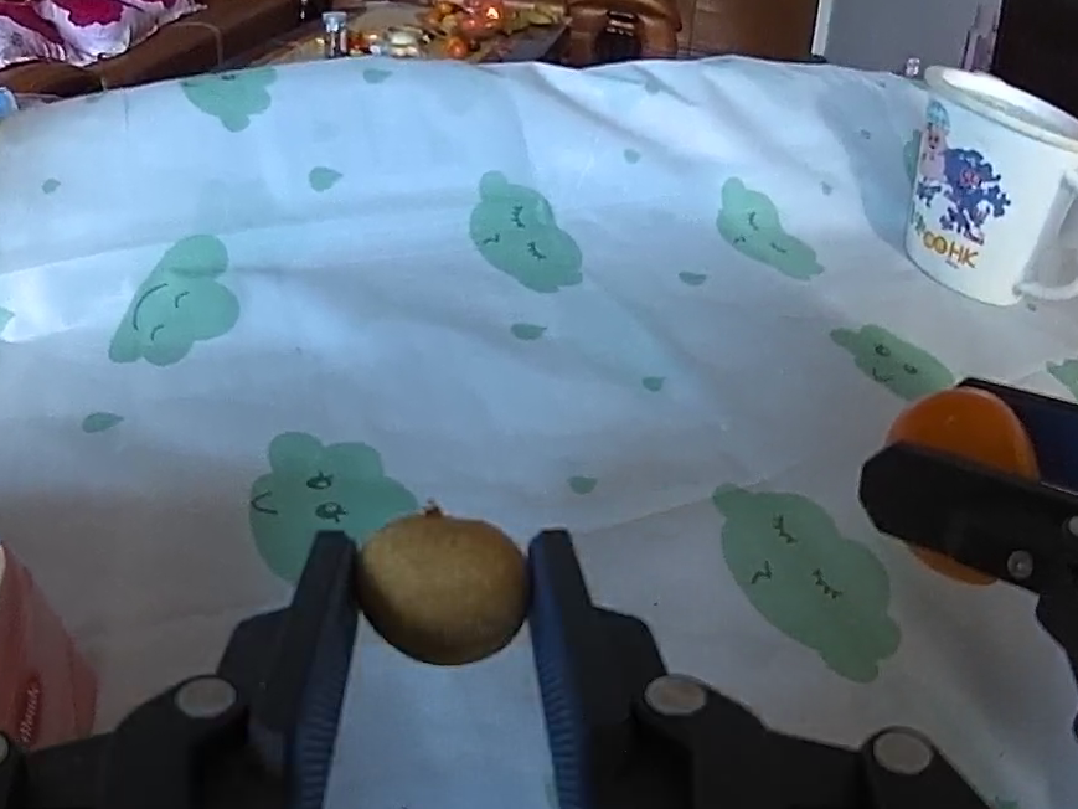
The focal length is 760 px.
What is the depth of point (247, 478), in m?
0.21
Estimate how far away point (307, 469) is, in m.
0.21
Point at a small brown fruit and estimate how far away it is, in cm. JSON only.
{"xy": [438, 580], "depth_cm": 10.6}
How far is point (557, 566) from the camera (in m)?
0.11
